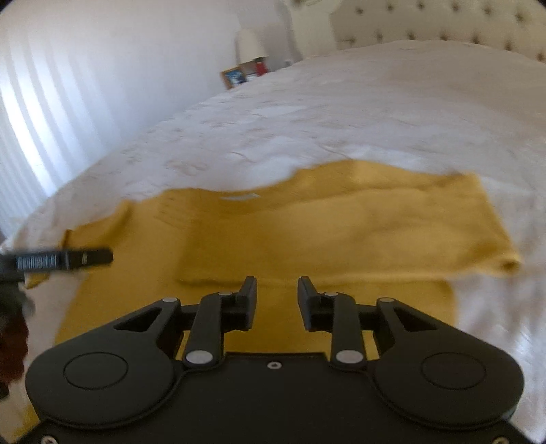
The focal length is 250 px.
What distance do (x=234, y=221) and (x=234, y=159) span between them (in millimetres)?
166

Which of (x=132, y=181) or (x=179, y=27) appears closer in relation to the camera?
(x=132, y=181)

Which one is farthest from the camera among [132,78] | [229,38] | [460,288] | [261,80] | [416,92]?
[229,38]

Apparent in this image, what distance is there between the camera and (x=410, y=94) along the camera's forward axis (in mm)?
429

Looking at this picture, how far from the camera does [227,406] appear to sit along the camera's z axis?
4.1 cm

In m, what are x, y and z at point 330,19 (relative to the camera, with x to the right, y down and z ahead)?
(0.271, -1.049, 0.937)

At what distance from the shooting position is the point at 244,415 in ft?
0.13

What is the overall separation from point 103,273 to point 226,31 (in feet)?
5.79

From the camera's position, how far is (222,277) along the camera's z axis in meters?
0.20

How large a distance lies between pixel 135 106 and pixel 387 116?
1390mm

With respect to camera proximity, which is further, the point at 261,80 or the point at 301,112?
the point at 261,80

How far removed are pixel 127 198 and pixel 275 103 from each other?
0.43 m

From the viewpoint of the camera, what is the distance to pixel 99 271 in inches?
10.10

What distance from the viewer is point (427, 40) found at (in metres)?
0.66

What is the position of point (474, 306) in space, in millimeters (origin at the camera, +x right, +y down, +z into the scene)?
(124, 50, 116)

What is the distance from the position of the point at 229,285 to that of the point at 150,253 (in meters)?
0.12

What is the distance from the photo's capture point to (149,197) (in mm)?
376

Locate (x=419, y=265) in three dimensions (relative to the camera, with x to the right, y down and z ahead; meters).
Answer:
(0.099, 0.027, 0.153)

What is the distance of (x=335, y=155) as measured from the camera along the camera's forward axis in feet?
1.00

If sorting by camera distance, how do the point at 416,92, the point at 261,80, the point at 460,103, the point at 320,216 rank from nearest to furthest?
the point at 320,216 → the point at 460,103 → the point at 416,92 → the point at 261,80

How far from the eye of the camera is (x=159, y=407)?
1.48 inches

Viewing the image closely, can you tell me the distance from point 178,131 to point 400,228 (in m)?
0.65

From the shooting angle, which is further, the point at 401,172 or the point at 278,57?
the point at 278,57
